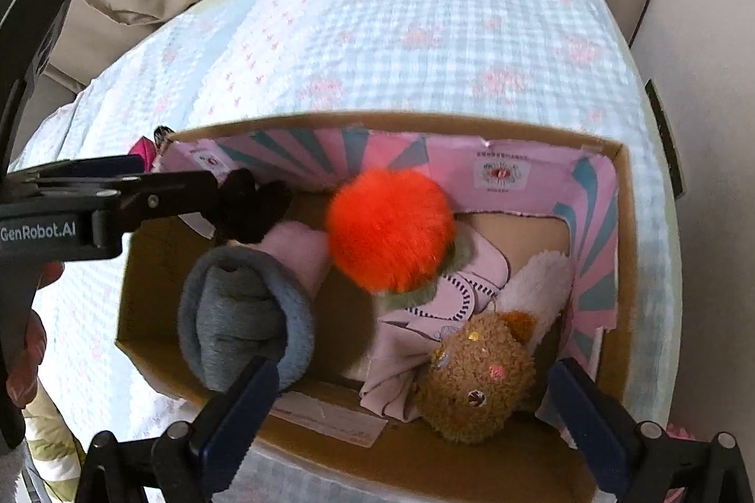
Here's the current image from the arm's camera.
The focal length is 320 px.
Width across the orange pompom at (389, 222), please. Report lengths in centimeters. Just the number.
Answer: 7.1
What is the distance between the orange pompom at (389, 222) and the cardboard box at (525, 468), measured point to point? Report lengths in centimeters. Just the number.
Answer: 13.7
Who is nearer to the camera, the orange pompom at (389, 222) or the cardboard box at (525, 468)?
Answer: cardboard box
